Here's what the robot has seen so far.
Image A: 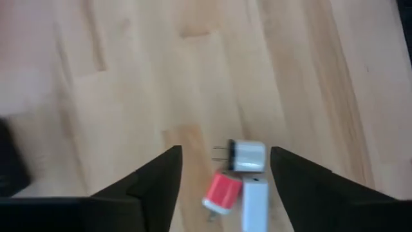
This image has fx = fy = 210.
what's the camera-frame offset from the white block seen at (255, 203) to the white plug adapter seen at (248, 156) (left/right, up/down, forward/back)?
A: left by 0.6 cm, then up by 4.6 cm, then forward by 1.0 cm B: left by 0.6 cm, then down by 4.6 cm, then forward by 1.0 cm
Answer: A
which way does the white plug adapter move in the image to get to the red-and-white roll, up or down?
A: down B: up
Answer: A
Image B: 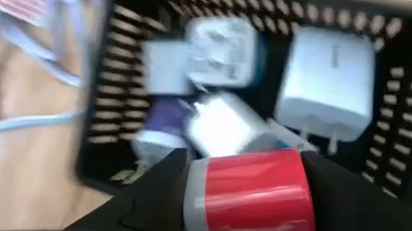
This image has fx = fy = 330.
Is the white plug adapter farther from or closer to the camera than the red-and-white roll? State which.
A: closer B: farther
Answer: B
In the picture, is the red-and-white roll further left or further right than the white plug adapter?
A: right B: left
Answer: B
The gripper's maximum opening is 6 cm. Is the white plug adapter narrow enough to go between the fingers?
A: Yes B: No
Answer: A
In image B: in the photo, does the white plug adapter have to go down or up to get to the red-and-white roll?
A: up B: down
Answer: B
